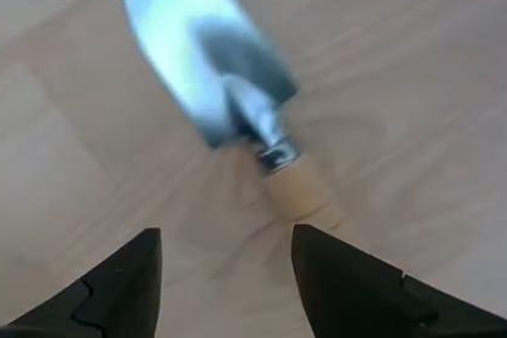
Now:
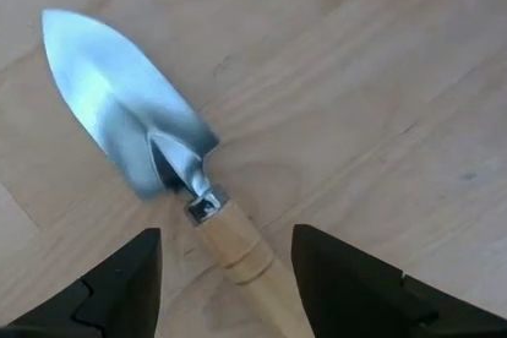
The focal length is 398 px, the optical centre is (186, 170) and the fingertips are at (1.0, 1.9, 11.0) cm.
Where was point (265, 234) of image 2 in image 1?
[336, 188]
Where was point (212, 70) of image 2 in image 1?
[298, 12]
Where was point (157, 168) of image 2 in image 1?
[229, 116]
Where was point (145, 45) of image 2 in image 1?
out of view
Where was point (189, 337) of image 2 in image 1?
[245, 291]
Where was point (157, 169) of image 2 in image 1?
[229, 117]
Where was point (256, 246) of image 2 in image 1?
[324, 202]
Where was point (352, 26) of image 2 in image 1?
out of view
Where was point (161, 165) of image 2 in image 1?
[233, 113]
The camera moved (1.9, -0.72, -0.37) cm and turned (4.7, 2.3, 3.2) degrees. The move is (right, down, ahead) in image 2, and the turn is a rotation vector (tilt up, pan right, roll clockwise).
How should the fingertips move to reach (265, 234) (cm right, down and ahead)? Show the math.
Same point in image 1: (336, 188)
Lens distortion: small
Corrected for the turn = (336, 188) rotated by (-4.7, -2.3, -3.2) degrees = (321, 212)
Shift in x = 321 - 265 = 56 px
Pixels from centre = 321 - 186 = 135 px
Depth = (focal length * move right - pixels from centre * move ahead) / shift = (398 * 1.9 - 135 * (-0.37)) / 56 = (756.2 - (-49.95)) / 56 = 806.15 / 56 = 14.4 cm
Right of the camera = (x - centre x) * depth / focal length = (265 - 186) * 14.4 / 398 = 2.9 cm
Down from the camera = (y - centre y) * depth / focal length = (234 - 170) * 14.4 / 398 = 2.3 cm
From the fingertips = (right, down, depth) - fingertips = (2.9, 2.3, 14.4) - (1.0, 1.9, 11.0) = (1.9, 0.4, 3.4) cm
Between the fingers? no
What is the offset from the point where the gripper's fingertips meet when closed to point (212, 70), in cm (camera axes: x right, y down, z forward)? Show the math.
Same point in image 1: (298, 12)
Lens distortion: small
Corrected for the turn = (298, 12) rotated by (-4.7, -2.3, -3.2) degrees = (270, 45)
Shift in x = 270 - 212 = 58 px
Pixels from centre = 270 - 186 = 84 px
Depth = (focal length * move right - pixels from centre * move ahead) / shift = (398 * 1.9 - 84 * (-0.37)) / 58 = (756.2 - (-31.08)) / 58 = 787.28 / 58 = 13.6 cm
Right of the camera = (x - centre x) * depth / focal length = (212 - 186) * 13.6 / 398 = 0.9 cm
Down from the camera = (y - centre y) * depth / focal length = (70 - 170) * 13.6 / 398 = -3.4 cm
From the fingertips = (right, down, depth) - fingertips = (0.9, -3.4, 13.6) - (1.0, 1.9, 11.0) = (-0.1, -5.3, 2.6) cm
Between the fingers? no
